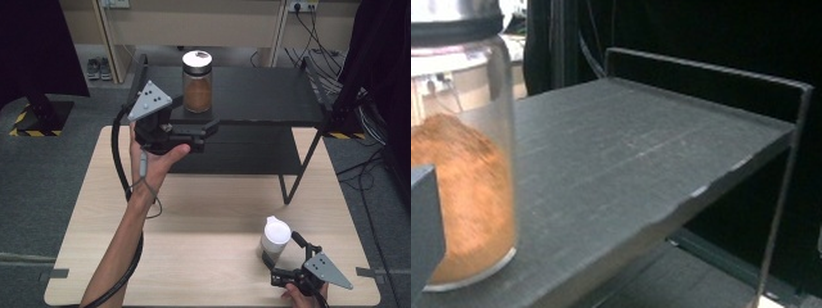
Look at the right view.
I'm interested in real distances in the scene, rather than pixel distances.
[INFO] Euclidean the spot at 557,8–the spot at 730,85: 68 cm.
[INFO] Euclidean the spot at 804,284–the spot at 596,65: 106 cm.
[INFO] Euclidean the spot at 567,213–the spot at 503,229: 4 cm.
